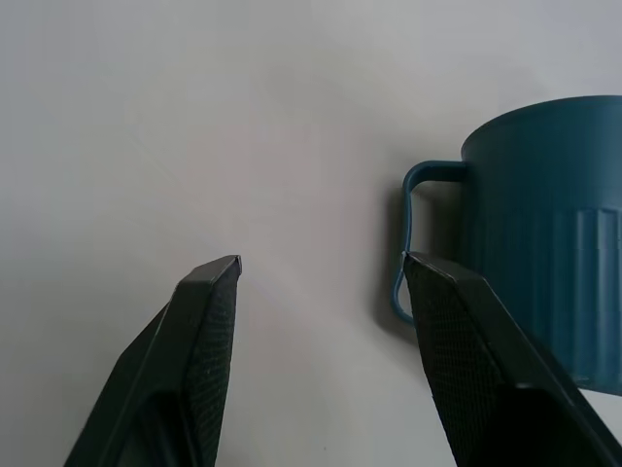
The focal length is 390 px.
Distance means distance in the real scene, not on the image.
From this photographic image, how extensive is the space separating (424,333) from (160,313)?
2.22 inches

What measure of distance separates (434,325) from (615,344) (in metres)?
0.08

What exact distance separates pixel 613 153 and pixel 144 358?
0.515 ft

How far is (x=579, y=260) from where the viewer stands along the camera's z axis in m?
0.13

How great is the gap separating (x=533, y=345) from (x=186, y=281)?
0.06m

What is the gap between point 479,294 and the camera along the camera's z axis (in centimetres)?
6.9

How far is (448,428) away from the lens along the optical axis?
2.89 inches

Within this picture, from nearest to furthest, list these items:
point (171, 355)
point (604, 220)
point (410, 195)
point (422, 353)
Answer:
point (171, 355), point (422, 353), point (604, 220), point (410, 195)

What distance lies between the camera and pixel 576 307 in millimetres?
125

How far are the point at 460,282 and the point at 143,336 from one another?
0.191 ft

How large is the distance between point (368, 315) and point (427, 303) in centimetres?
9.4

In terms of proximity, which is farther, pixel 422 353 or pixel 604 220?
pixel 604 220

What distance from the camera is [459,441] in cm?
6.9

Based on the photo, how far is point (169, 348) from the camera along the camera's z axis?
0.200ft

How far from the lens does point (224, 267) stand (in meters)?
0.08

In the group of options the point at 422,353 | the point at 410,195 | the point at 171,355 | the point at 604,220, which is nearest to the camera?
the point at 171,355

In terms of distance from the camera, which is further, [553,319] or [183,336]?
[553,319]

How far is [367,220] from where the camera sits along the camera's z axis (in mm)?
198

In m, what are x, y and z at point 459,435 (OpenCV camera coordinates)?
(0.028, 0.037, 0.069)

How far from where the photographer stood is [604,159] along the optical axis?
0.432ft

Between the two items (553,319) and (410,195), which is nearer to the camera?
(553,319)

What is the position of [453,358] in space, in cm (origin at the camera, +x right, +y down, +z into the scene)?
(2.7, 2.3, 7.0)

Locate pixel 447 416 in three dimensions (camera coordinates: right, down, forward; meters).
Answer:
(0.027, 0.036, 0.074)
